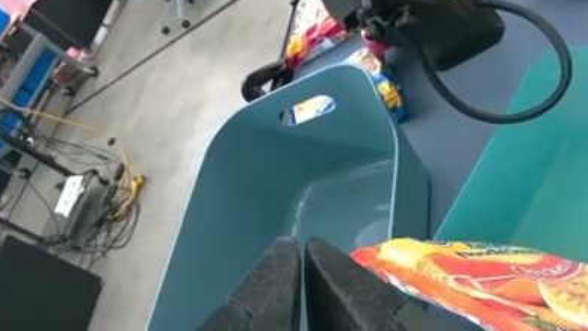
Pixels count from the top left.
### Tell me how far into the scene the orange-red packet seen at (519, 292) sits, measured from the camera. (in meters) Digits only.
0.231

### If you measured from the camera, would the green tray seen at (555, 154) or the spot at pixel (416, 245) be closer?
spot at pixel (416, 245)

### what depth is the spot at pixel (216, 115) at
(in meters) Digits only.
2.717

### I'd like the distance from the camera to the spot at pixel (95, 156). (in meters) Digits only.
3.591

